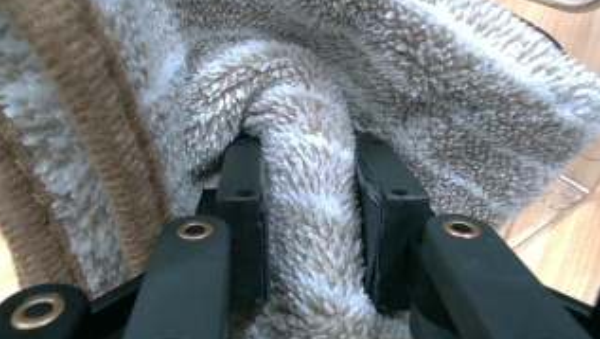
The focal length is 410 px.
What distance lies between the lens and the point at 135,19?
0.089 meters

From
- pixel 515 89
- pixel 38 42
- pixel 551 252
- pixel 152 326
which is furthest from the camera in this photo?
pixel 551 252

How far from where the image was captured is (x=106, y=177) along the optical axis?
0.090 m

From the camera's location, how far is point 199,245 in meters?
0.071

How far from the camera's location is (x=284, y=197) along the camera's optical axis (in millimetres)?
93

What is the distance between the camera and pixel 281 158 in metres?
0.097

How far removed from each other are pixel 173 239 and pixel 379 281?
0.143 ft

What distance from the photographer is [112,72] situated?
84 mm

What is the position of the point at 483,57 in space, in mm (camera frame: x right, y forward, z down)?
(42, 96, -25)

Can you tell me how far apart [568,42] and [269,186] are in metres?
0.369

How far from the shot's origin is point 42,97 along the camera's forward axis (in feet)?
0.277

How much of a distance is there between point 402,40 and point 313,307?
63 mm

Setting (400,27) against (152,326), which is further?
(400,27)

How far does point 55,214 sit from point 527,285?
9.6cm

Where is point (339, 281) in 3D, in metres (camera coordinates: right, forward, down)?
(0.008, 0.087, 0.024)

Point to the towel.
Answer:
(405, 72)

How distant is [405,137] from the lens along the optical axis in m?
0.109

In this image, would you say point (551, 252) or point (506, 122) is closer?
point (506, 122)
